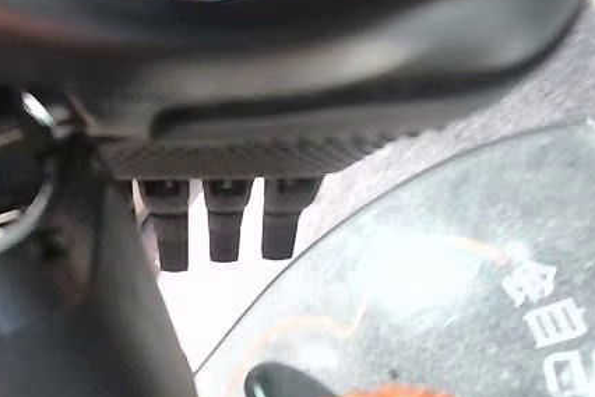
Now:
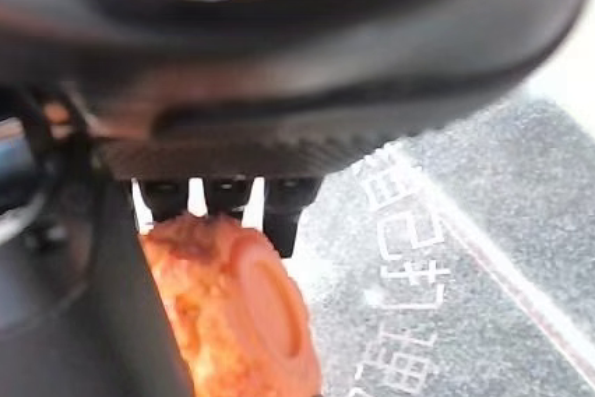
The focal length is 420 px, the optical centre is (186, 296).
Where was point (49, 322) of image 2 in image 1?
on the gripper
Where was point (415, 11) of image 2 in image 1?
on the gripper
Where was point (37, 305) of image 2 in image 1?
on the gripper
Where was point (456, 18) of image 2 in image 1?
on the gripper
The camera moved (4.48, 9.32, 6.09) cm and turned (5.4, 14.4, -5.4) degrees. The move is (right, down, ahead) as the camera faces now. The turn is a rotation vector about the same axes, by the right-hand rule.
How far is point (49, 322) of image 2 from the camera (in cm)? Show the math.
In image 1: it moves with the camera, so can't triangulate
Estimated depth: about 4.4 cm
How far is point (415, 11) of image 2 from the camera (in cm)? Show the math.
In image 1: it moves with the camera, so can't triangulate
Estimated depth: about 3.8 cm
